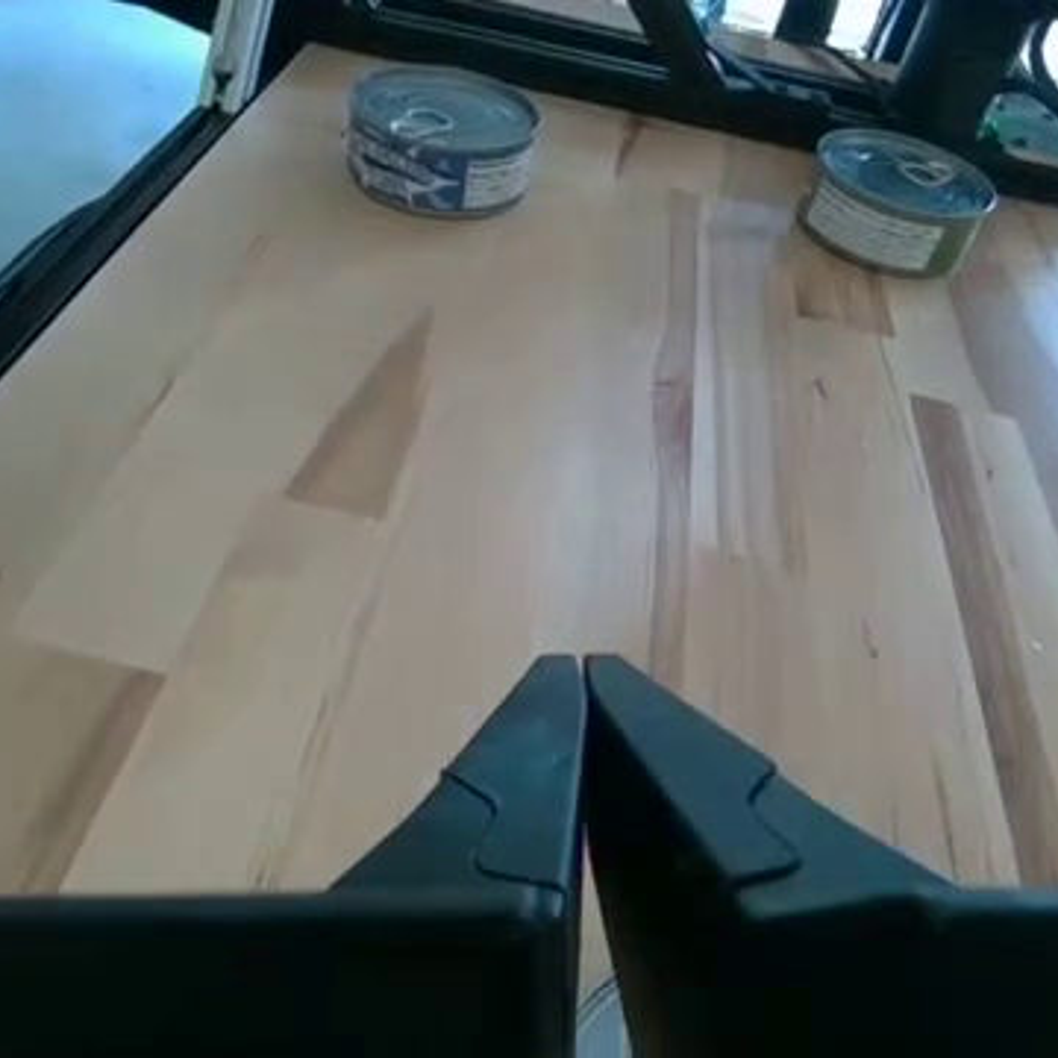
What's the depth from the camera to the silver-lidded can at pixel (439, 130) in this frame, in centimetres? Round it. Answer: 40 cm
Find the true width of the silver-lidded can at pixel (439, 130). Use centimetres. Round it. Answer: 8 cm
